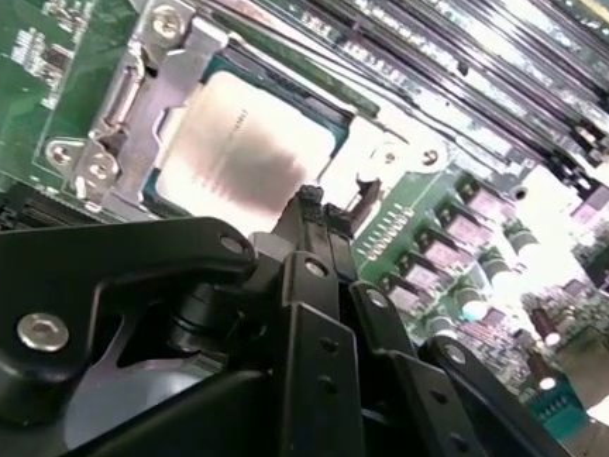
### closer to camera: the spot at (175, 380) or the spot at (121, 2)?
The spot at (121, 2) is nearer the lens.

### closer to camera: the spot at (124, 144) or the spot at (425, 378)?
The spot at (425, 378) is nearer the lens.

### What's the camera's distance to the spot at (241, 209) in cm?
I'd say 16.8 centimetres.

